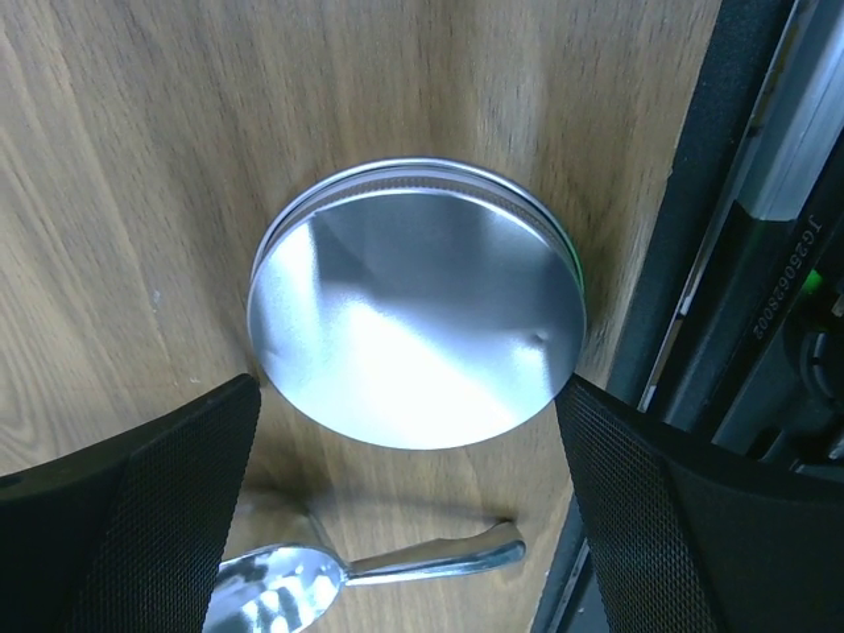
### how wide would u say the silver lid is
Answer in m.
About 0.077 m

